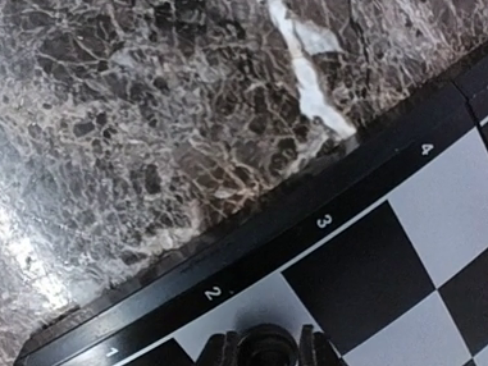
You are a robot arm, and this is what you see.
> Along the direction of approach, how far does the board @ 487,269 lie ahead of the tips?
roughly 2.1 centimetres
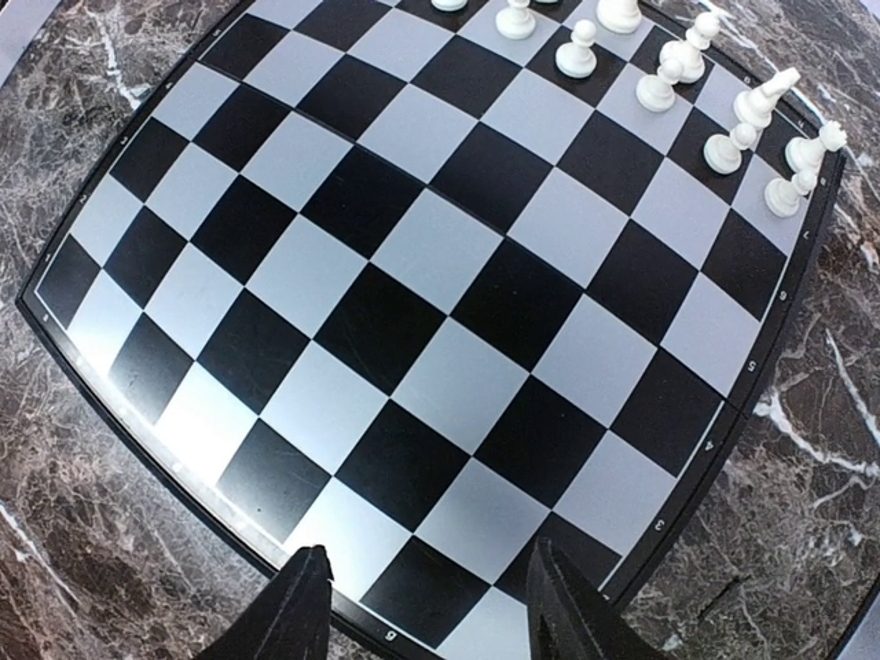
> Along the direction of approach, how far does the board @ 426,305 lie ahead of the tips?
roughly 7.6 centimetres
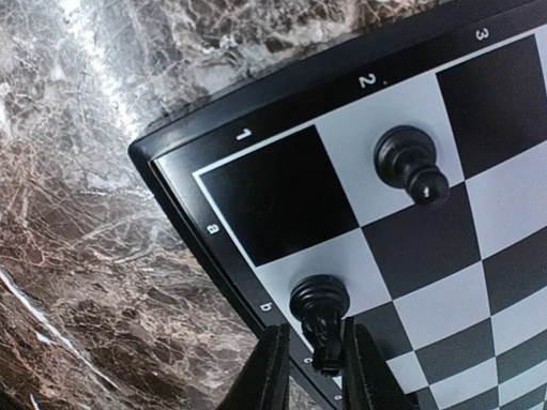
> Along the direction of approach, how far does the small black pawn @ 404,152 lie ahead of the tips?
roughly 1.2 centimetres
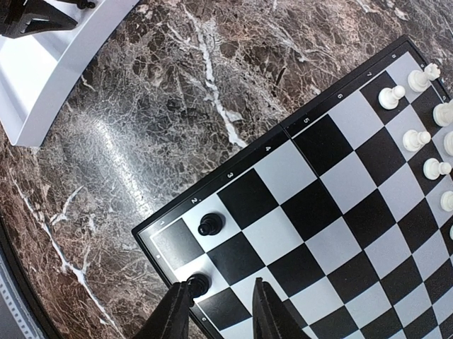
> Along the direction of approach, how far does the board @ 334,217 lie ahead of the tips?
roughly 6.1 centimetres
